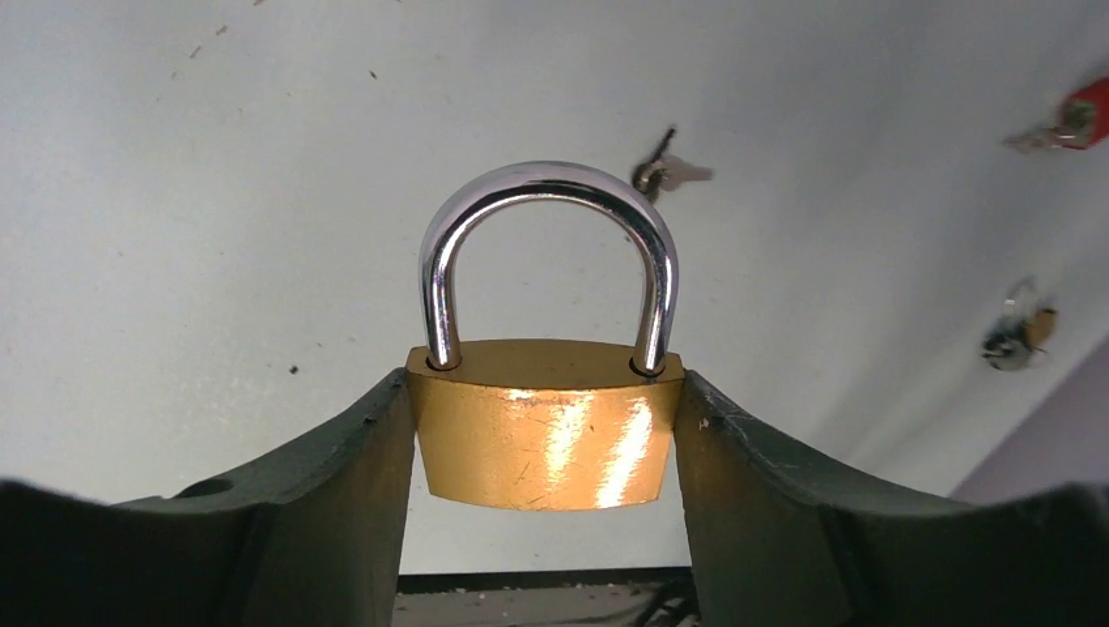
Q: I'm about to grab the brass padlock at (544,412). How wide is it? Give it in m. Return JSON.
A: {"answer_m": 0.054}
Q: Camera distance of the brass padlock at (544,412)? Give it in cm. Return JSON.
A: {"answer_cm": 12.6}
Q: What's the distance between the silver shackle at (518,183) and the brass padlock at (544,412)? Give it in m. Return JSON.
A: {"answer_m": 0.051}
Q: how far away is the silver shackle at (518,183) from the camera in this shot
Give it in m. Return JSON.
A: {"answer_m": 0.108}
